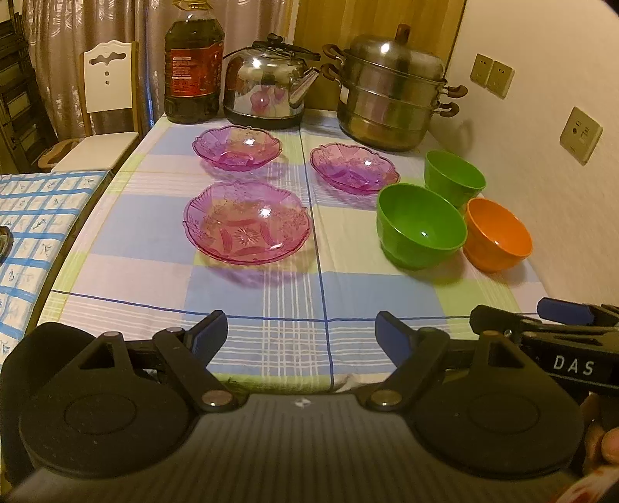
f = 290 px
The spot at (x=416, y=12) vs the spot at (x=133, y=449), which is nearer the lens?
[A] the spot at (x=416, y=12) [B] the spot at (x=133, y=449)

[B] the spot at (x=133, y=449)

What is the distance between the spot at (x=460, y=67) and the spot at (x=493, y=118), measured point to point?
[A] 9.8 inches [B] 6.9 inches

[A] 9.8 inches

Would you say the spot at (x=460, y=67) is behind the spot at (x=526, y=303), depth-wise, from the camera's view?
[A] Yes [B] No

[A] Yes

Guess how far the spot at (x=313, y=342) is from the lens.
[A] 36.0 inches [B] 12.8 inches [C] 21.5 inches

[B] 12.8 inches

depth from camera for the spot at (x=185, y=300)
[A] 13.2 inches [B] 22.5 inches

[A] 13.2 inches

Would the spot at (x=493, y=118) be more than 42 inches from the camera in this shot?
[A] Yes [B] No

[B] No

Estimate the real-world distance between the spot at (x=313, y=342) and the spot at (x=526, y=303).
[A] 15.9 inches [B] 10.1 inches

[A] 15.9 inches

